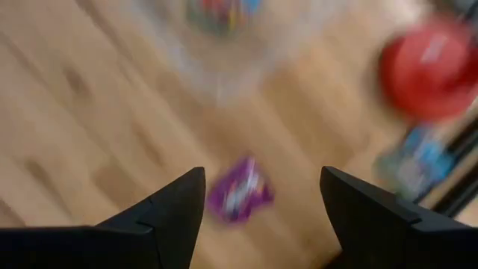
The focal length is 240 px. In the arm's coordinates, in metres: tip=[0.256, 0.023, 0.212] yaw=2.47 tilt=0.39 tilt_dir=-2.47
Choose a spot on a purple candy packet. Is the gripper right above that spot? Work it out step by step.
Purple candy packet: pixel (241, 193)
Spot straight below the gripper: (236, 151)
Error right in the image ≈ 0.007 m
Error up in the image ≈ -0.059 m
Image right, in the arm's axes = (cos(yaw), sin(yaw)) = (cos(2.47), sin(2.47)) = (-0.783, 0.622)
Image up, in the arm's axes = (-sin(yaw), cos(yaw)) = (-0.622, -0.783)
Move = error right × image right + error up × image up = 0.007 × (-0.783, 0.622) + (-0.059) × (-0.622, -0.783) = (0.031, 0.051) m
Target = tip + move = (0.256, 0.023) + (0.031, 0.051) = (0.287, 0.074) m
Distance to move = √(0.031² + 0.051²) = 0.060 m
Lined up (within 0.02 m)? 0.060 ≥ 0.02, so no
